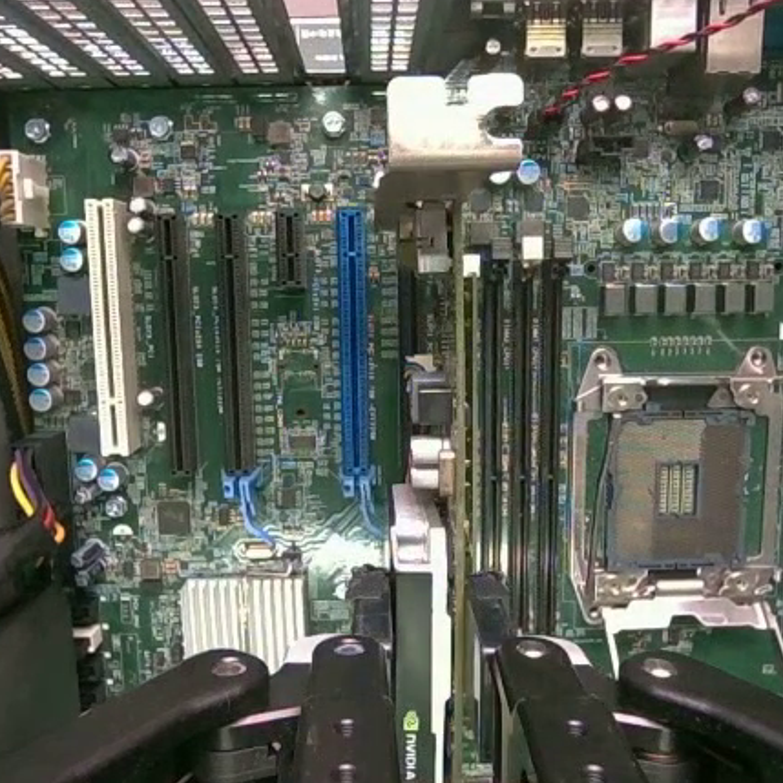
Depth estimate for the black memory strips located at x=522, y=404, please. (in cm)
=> Around 26 cm.
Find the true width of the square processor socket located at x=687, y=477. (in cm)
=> It measures about 8 cm.
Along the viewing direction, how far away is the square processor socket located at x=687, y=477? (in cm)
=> 26 cm or so.
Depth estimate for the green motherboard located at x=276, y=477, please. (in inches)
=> Somewhere near 10 in.
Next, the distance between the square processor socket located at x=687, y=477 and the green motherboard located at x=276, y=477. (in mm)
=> 149 mm or so.
